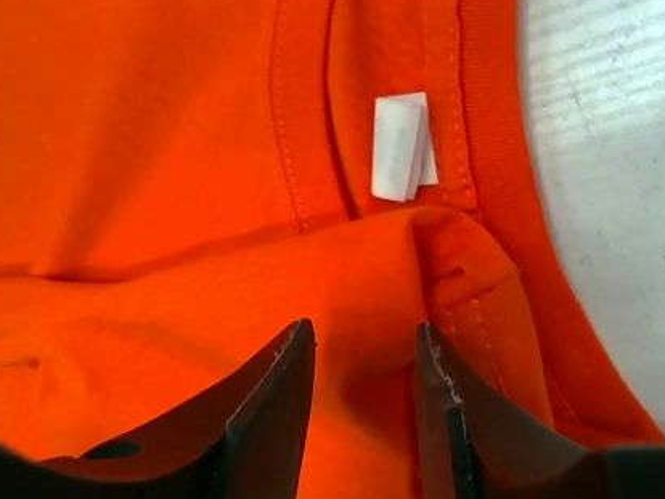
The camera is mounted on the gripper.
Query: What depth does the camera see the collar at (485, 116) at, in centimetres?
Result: approx. 16.4 centimetres
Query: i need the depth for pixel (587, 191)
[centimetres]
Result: approx. 15.6 centimetres
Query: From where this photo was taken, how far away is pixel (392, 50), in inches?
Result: approx. 6.8 inches
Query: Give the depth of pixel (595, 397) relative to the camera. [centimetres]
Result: approx. 16.2 centimetres
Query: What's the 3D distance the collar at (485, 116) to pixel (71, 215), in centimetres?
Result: approx. 16.0 centimetres
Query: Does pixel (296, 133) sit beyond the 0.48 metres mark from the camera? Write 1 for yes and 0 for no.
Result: 0
